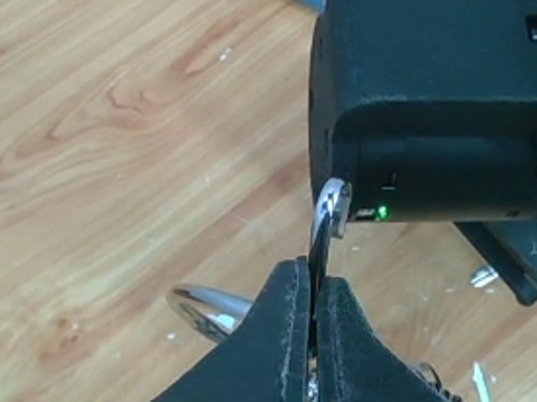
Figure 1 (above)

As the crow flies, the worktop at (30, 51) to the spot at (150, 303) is 17.6 cm.
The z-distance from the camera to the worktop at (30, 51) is 46.8 cm.
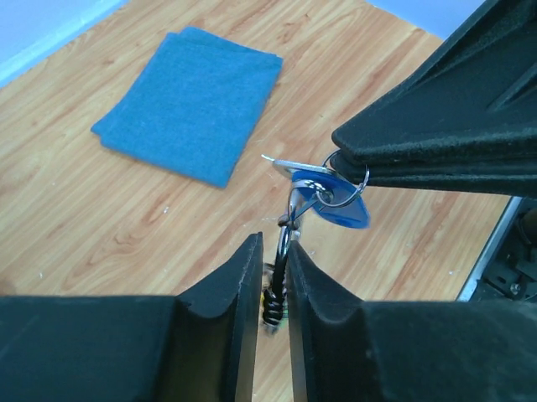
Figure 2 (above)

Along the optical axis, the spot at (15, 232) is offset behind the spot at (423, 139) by 33.8 cm.
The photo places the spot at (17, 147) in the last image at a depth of 46.4 cm.
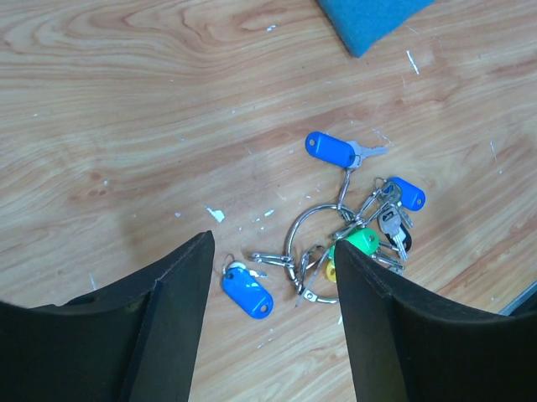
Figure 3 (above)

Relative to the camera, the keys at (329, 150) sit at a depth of 27.7 cm.
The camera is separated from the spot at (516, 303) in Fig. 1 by 39.4 cm.
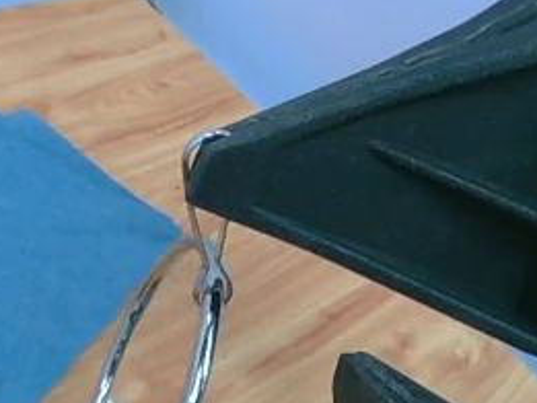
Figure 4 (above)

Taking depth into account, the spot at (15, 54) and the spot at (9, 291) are 30.0 cm apart.
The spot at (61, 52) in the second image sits 53.8 cm from the camera.
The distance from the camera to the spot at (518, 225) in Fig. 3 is 39.0 cm.
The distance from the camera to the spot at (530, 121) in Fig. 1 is 17.2 cm.
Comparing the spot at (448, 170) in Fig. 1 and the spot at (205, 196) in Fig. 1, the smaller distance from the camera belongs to the spot at (448, 170) in Fig. 1.
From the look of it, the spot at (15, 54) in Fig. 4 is 75.7 cm from the camera.
